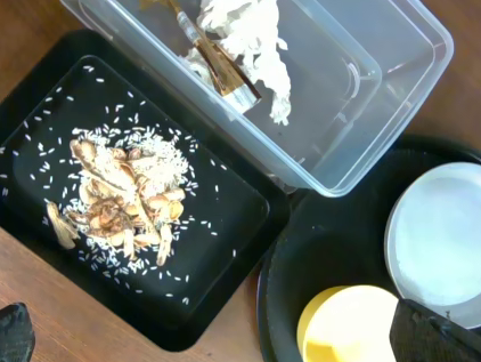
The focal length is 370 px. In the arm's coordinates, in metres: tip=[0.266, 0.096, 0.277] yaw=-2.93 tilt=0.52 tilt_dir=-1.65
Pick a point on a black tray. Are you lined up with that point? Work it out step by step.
Black tray: pixel (83, 79)
Spot straight below the gripper: (168, 236)
Offset right in the image ≈ -0.086 m
Offset up in the image ≈ 0.155 m
Image right, in the arm's axes = (cos(yaw), sin(yaw)) = (cos(-2.93), sin(-2.93)) = (-0.978, -0.210)
Image up, in the arm's axes = (-sin(yaw), cos(yaw)) = (0.210, -0.978)
Move = offset right × image right + offset up × image up = -0.086 × (-0.978, -0.210) + 0.155 × (0.210, -0.978) = (0.117, -0.134) m
Target = tip + move = (0.266, 0.096) + (0.117, -0.134) = (0.383, -0.038) m
Distance to move = √(0.117² + (-0.134)²) = 0.178 m
Lined up (within 0.02 m)? 0.178 ≥ 0.02, so no
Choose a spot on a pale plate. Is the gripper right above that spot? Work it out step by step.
Pale plate: pixel (458, 242)
Spot straight below the gripper: (168, 236)
Offset right in the image ≈ 0.338 m
Offset up in the image ≈ -0.010 m
Image right, in the arm's axes = (cos(yaw), sin(yaw)) = (cos(-2.93), sin(-2.93)) = (-0.978, -0.210)
Image up, in the arm's axes = (-sin(yaw), cos(yaw)) = (0.210, -0.978)
Move = offset right × image right + offset up × image up = 0.338 × (-0.978, -0.210) + (-0.010) × (0.210, -0.978) = (-0.333, -0.061) m
Target = tip + move = (0.266, 0.096) + (-0.333, -0.061) = (-0.067, 0.035) m
Distance to move = √((-0.333)² + (-0.061)²) = 0.339 m
Lined up (within 0.02 m)? 0.339 ≥ 0.02, so no
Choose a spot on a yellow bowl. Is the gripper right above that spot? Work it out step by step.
Yellow bowl: pixel (344, 324)
Spot straight below the gripper: (168, 236)
Offset right in the image ≈ 0.193 m
Offset up in the image ≈ -0.098 m
Image right, in the arm's axes = (cos(yaw), sin(yaw)) = (cos(-2.93), sin(-2.93)) = (-0.978, -0.210)
Image up, in the arm's axes = (-sin(yaw), cos(yaw)) = (0.210, -0.978)
Move = offset right × image right + offset up × image up = 0.193 × (-0.978, -0.210) + (-0.098) × (0.210, -0.978) = (-0.209, 0.055) m
Target = tip + move = (0.266, 0.096) + (-0.209, 0.055) = (0.057, 0.151) m
Distance to move = √((-0.209)² + 0.055²) = 0.216 m
Lined up (within 0.02 m)? 0.216 ≥ 0.02, so no
